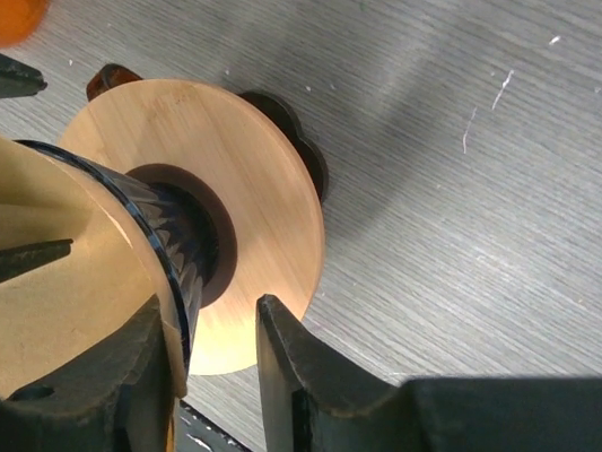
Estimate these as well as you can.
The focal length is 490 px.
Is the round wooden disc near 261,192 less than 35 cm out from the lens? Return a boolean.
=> true
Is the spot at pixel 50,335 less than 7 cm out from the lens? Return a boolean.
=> false
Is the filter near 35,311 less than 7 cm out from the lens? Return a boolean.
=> false
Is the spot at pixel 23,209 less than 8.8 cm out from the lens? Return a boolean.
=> false
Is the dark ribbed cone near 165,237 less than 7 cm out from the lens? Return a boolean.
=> false
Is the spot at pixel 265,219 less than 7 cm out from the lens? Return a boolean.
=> false
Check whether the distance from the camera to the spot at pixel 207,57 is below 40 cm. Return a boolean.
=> true
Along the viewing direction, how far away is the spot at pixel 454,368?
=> 27.2 cm
